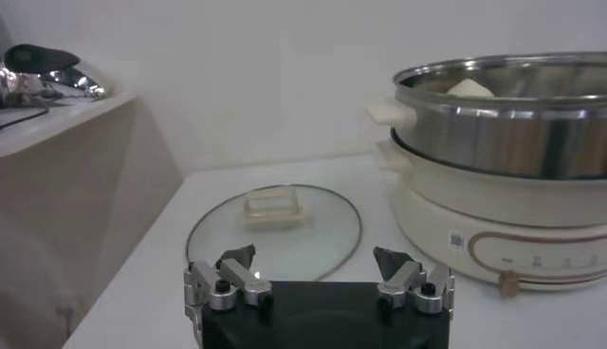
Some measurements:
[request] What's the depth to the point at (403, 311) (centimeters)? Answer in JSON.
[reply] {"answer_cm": 14.0}
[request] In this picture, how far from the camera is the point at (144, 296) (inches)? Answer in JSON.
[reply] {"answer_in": 16.1}
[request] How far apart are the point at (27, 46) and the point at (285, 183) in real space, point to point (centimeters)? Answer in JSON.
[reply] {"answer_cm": 55.3}
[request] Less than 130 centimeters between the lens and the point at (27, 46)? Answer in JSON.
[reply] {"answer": true}
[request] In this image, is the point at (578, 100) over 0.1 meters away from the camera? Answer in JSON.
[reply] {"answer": true}
